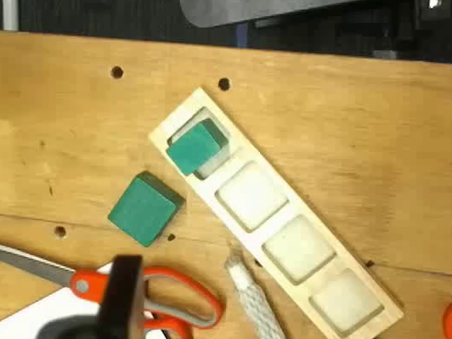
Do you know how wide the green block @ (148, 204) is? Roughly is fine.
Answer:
0.04 meters
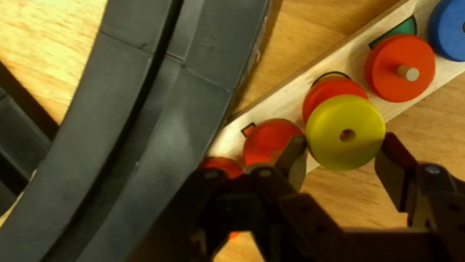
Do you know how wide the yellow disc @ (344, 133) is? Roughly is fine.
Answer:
0.04 meters
